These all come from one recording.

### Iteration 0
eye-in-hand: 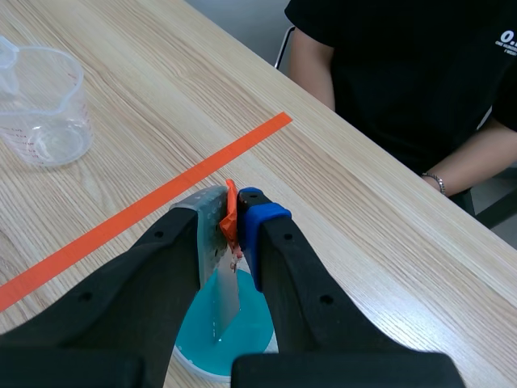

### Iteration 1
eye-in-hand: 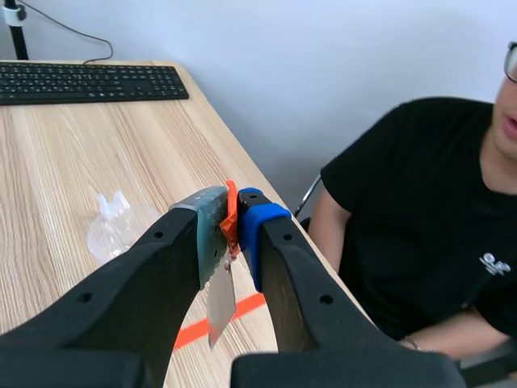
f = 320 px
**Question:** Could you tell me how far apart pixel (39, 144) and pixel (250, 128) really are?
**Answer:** Somewhere around 21.6 inches.

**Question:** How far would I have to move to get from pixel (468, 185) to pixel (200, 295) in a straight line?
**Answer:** Roughly 19.0 inches in a straight line.

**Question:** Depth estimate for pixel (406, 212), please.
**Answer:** Estimated at 24.0 inches.

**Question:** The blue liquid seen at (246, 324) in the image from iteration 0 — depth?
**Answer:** 10.2 inches, roughly.

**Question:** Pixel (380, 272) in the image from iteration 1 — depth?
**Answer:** Approximately 25.7 inches.

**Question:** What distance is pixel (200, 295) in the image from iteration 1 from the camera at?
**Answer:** Somewhere near 17.9 inches.

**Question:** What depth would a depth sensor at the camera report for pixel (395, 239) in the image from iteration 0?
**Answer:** That's 14.0 inches.

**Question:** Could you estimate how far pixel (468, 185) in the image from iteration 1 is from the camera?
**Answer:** Maybe 21.5 inches.

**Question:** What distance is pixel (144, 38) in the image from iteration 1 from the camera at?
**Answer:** 31.5 inches, roughly.

